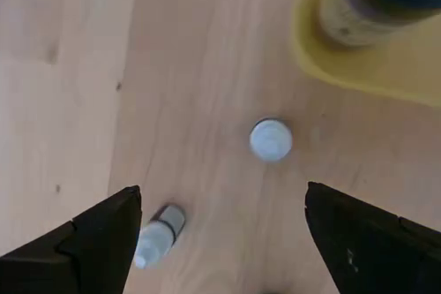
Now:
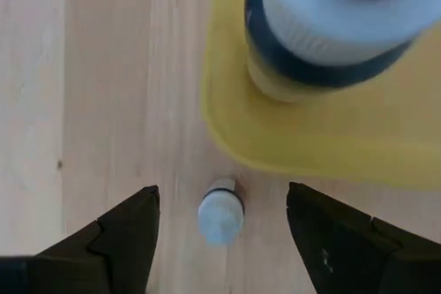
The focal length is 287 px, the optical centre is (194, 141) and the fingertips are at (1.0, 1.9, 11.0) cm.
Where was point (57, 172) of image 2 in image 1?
[116, 93]
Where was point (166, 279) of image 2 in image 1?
[202, 200]
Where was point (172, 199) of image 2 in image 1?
[222, 127]
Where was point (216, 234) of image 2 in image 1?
[263, 156]
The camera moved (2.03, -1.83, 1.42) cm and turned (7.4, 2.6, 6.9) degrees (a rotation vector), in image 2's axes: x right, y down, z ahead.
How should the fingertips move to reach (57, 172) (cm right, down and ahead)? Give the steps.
Same point in image 1: (116, 93)
Lens distortion: small
With the camera's turn undone = (116, 93) rotated by (-7.4, -2.6, -6.9) degrees = (100, 141)
Disparity in x = 100 - 57 = 43 px
Pixels from centre = 100 - 194 = -94 px
Depth = (focal length * move right - pixels from centre * move ahead) / disparity = (287 * 2.03 - (-94) * 1.42) / 43 = (582.61 - (-133.48)) / 43 = 716.09 / 43 = 16.7 cm
Right of the camera = (x - centre x) * depth / focal length = (57 - 194) * 16.7 / 287 = -8.0 cm
Down from the camera = (y - centre y) * depth / focal length = (172 - 141) * 16.7 / 287 = 1.8 cm
Offset = (right, down, depth) - fingertips = (-8.0, 1.8, 16.7) - (1.0, 1.9, 11.0) = (-9.0, -0.1, 5.7) cm
Would closing now pinch that exact spot? no
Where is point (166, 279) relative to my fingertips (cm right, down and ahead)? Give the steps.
Same point in image 1: (202, 200)
Lens distortion: small
With the camera's turn undone = (202, 200) rotated by (-7.4, -2.6, -6.9) degrees = (199, 239)
Disparity in y = 239 - 279 = -40 px
Pixels from centre = 239 - 141 = 98 px
Depth = (focal length * move down - pixels from centre * move ahead) / disparity = (287 * (-1.83) - 98 * 1.42) / (-40) = (-525.21 - 139.16) / (-40) = -664.37 / (-40) = 16.6 cm
Right of the camera = (x - centre x) * depth / focal length = (166 - 194) * 16.6 / 287 = -1.6 cm
Down from the camera = (y - centre y) * depth / focal length = (279 - 141) * 16.6 / 287 = 8.0 cm
Offset = (right, down, depth) - fingertips = (-1.6, 8.0, 16.6) - (1.0, 1.9, 11.0) = (-2.6, 6.1, 5.6) cm
Would closing now pinch that exact spot? no
